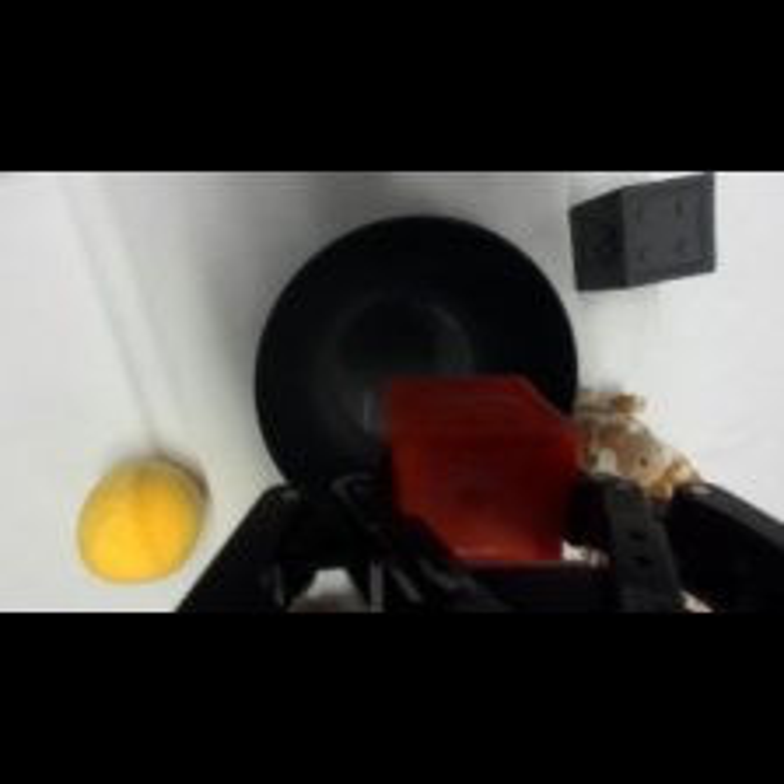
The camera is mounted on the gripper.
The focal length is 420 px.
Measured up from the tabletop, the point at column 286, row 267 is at 0.0 centimetres.
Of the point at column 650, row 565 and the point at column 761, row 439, the point at column 650, row 565 is higher.
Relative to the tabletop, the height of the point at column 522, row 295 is 4.5 centimetres.
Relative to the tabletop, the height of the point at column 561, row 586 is 21.4 centimetres.
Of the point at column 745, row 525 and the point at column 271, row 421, the point at column 271, row 421 is lower.
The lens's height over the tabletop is 28.4 centimetres.
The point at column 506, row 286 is 3.9 centimetres above the tabletop.
